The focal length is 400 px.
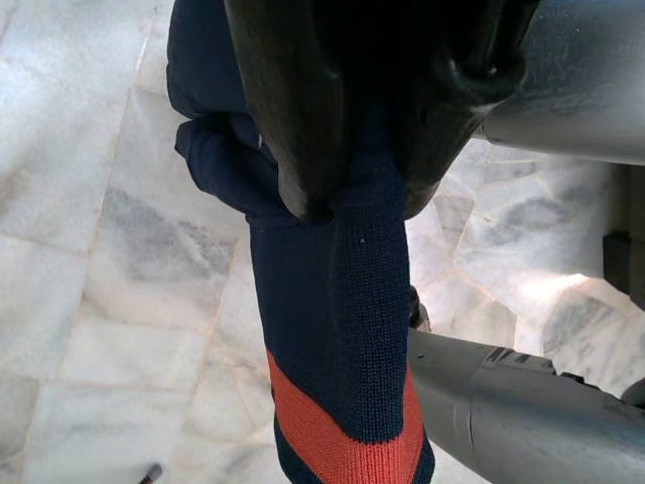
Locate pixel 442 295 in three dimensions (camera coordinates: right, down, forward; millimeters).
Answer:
(269, 101, 886)

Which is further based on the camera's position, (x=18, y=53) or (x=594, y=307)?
(x=594, y=307)

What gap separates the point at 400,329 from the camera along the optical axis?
71 mm

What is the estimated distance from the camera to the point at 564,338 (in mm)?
1003

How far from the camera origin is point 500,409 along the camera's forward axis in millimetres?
277

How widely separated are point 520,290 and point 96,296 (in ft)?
2.947

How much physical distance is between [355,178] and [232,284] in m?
0.755

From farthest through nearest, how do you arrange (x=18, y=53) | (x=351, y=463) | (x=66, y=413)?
(x=66, y=413) → (x=18, y=53) → (x=351, y=463)

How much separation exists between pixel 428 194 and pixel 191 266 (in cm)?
74.0

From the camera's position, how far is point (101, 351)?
0.750 meters

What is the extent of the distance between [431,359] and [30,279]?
684mm

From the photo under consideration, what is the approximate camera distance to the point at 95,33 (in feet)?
2.032

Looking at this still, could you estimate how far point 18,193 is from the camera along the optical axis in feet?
2.109

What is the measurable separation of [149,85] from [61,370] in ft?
1.775

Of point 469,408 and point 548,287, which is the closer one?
point 469,408

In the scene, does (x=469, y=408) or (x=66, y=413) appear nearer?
(x=469, y=408)

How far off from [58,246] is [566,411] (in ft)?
2.458

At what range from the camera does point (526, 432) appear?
0.259 metres

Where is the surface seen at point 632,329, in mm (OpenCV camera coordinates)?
(826, 209, 1049)

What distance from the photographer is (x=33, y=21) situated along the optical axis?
59.5 centimetres

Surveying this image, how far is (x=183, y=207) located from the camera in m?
0.725

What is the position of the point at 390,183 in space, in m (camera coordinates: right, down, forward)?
(0.012, -0.011, 0.068)

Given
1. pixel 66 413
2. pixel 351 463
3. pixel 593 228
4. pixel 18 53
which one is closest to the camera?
pixel 351 463
